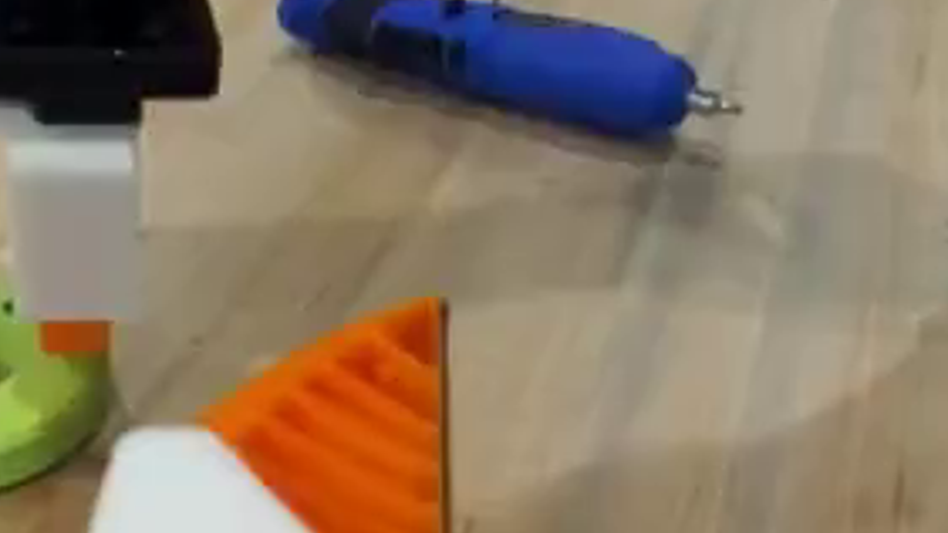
| the screwdriver located at [561, 69] est. width | 4.3 centimeters |
| the screwdriver located at [561, 69] real-world length | 22.6 centimeters |
